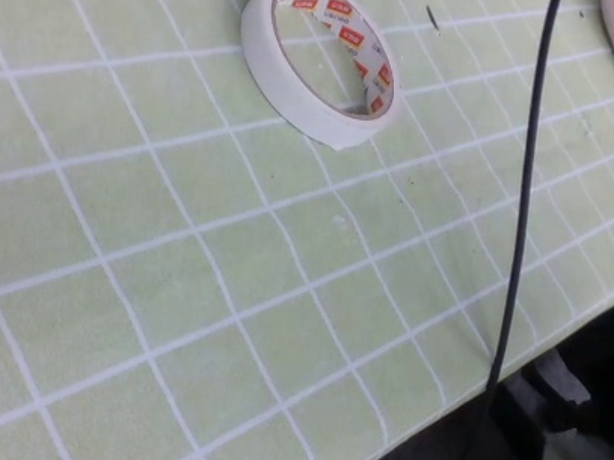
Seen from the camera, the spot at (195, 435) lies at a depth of 33.3 centimeters.
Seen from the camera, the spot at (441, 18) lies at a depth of 61.3 centimeters.
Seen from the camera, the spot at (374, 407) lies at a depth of 40.0 centimeters.
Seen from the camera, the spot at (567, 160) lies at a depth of 63.6 centimeters.
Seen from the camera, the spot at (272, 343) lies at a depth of 37.9 centimeters.
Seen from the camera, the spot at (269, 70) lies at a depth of 44.2 centimeters.
